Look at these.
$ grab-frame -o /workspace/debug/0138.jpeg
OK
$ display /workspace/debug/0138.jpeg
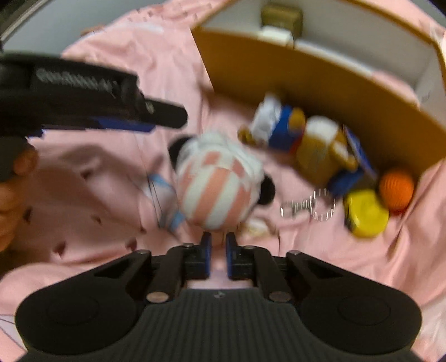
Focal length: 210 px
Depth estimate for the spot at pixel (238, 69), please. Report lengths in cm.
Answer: approximately 20.8 cm
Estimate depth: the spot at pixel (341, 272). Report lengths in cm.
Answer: approximately 6.4 cm
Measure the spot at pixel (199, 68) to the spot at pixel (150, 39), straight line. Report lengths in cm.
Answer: approximately 13.1 cm
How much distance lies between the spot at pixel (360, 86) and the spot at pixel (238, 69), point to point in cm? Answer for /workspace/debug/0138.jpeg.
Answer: approximately 13.4 cm
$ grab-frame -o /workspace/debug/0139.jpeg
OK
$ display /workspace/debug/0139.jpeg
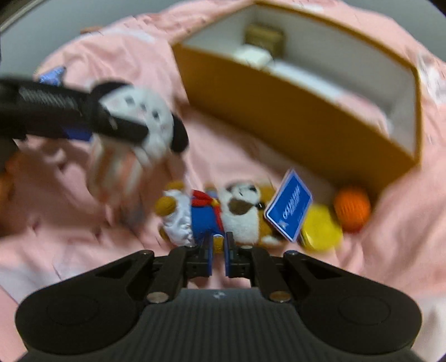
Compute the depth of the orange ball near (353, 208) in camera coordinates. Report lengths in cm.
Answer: approximately 18.4 cm
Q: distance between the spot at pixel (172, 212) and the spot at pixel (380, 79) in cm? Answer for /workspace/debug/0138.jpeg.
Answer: approximately 30.3 cm
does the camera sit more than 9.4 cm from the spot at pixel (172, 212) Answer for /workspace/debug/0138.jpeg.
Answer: yes
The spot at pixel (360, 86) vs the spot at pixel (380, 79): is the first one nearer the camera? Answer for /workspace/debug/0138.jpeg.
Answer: yes
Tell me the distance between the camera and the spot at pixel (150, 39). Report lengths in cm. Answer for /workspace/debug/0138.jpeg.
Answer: approximately 28.9 cm
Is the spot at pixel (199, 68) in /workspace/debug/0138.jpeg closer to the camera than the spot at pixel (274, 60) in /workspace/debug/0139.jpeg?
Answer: yes
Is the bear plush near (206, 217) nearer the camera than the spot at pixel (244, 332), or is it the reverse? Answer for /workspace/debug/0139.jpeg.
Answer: the spot at pixel (244, 332)
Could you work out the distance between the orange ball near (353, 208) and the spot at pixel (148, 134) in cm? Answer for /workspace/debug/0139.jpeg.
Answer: approximately 20.8 cm
